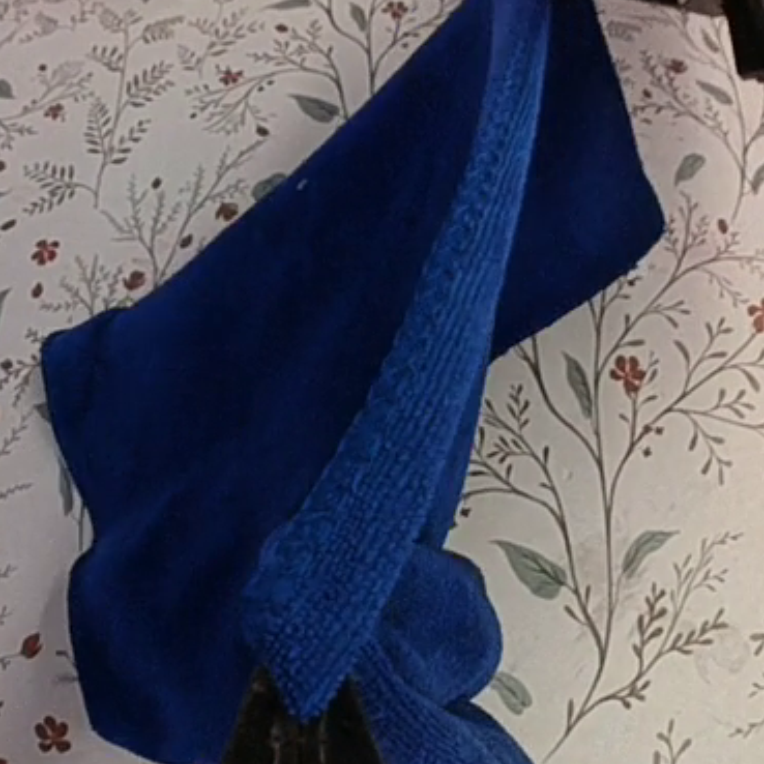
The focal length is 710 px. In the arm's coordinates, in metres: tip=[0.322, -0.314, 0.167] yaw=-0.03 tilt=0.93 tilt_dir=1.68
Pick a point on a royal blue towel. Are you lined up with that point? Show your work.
Royal blue towel: at (266, 425)
Going straight down, the gripper lands at: (383, 674)
Error right in the image ≈ -0.041 m
Error up in the image ≈ 0.095 m
Image right, in the arm's axes = (cos(yaw), sin(yaw)) = (cos(-0.03), sin(-0.03)) = (1.000, -0.030)
Image up, in the arm's axes = (-sin(yaw), cos(yaw)) = (0.030, 1.000)
Move = error right × image right + error up × image up = -0.041 × (1.000, -0.030) + 0.095 × (0.030, 1.000) = (-0.038, 0.096) m
Target = tip + move = (0.322, -0.314) + (-0.038, 0.096) = (0.284, -0.218) m
Distance to move = √((-0.038)² + 0.096²) = 0.103 m
Lined up (within 0.02 m)? 0.103 ≥ 0.02, so no
